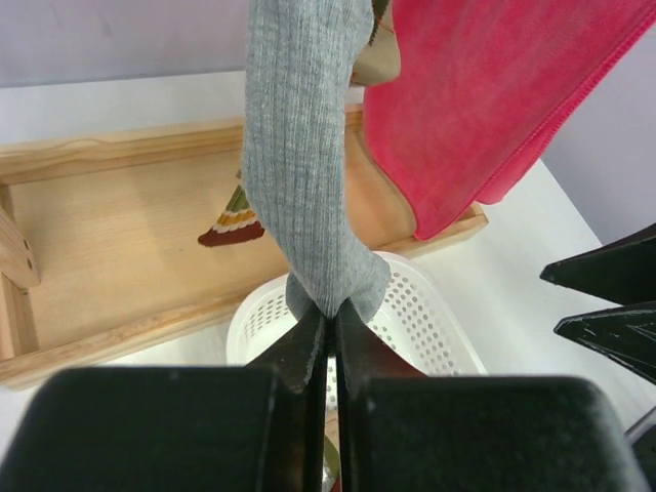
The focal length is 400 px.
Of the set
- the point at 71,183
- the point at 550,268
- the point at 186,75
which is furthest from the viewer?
the point at 186,75

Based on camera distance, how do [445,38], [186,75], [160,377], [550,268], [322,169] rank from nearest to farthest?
[160,377]
[322,169]
[550,268]
[445,38]
[186,75]

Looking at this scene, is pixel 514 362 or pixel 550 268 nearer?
pixel 550 268

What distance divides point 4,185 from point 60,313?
159 mm

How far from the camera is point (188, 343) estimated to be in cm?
41.9

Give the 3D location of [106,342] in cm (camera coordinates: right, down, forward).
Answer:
(-20.1, 8.4, 35.1)

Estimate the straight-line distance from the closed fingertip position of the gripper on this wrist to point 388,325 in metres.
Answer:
0.361

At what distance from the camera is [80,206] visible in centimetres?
44.4

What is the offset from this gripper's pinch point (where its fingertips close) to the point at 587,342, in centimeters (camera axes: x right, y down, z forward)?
(15.6, 4.0, 9.3)

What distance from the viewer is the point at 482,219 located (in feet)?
1.836

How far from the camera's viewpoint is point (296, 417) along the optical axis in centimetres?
4.6

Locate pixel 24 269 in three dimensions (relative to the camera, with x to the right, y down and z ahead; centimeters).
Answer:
(-28.5, 2.0, 36.5)

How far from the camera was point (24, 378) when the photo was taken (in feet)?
1.077

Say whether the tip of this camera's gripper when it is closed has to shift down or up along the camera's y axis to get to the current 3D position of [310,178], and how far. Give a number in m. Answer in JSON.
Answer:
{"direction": "up", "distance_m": 0.037}

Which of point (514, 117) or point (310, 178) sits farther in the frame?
point (514, 117)

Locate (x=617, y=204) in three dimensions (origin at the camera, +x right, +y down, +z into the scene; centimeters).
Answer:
(51.5, -7.7, 72.0)

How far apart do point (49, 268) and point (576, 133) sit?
0.852 m

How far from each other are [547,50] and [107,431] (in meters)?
0.430

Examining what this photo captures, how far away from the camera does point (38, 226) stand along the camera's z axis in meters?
0.420

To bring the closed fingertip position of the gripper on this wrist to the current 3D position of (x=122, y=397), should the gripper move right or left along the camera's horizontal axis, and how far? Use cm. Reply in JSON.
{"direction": "left", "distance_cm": 1.6}

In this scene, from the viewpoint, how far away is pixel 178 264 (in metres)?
0.449

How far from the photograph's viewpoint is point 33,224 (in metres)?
0.419

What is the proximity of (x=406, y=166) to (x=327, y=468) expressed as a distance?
0.477 m

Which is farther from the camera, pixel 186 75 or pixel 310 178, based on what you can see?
pixel 186 75

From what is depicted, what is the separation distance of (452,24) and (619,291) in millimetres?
292

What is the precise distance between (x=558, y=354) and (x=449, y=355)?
23.1 centimetres

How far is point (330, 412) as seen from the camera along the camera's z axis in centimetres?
10.1
